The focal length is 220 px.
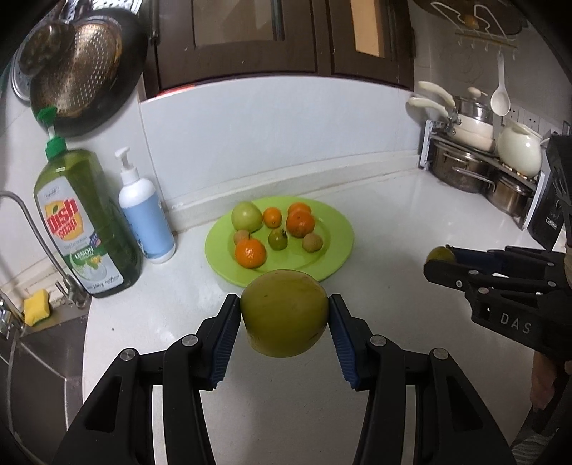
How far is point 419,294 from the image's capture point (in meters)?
0.24

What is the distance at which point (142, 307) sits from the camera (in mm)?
248

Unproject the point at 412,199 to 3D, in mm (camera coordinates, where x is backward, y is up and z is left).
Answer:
(-427, 98, -291)

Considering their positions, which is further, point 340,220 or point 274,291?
point 340,220

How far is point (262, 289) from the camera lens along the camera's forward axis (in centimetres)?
10.4

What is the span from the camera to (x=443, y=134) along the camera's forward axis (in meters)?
0.47

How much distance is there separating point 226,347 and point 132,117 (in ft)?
1.19

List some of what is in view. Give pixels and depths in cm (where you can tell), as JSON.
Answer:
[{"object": "white pump bottle", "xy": [146, 218], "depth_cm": 26.5}, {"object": "green dish soap bottle", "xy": [83, 222]}, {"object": "green plate", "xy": [332, 229], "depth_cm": 33.5}, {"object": "large yellow-green apple", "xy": [284, 313], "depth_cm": 9.5}, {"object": "green apple", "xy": [247, 216], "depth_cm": 32.8}]

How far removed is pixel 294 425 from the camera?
0.460ft

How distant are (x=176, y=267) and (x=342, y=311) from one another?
0.29m

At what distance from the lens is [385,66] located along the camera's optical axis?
1.395ft

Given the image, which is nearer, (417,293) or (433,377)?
(433,377)

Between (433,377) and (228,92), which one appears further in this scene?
(228,92)

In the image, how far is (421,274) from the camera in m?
0.26

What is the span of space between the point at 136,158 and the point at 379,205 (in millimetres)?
460

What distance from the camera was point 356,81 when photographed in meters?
0.37

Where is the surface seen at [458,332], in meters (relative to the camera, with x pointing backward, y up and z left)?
(-0.182, -0.106, -0.207)

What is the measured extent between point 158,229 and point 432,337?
386 millimetres
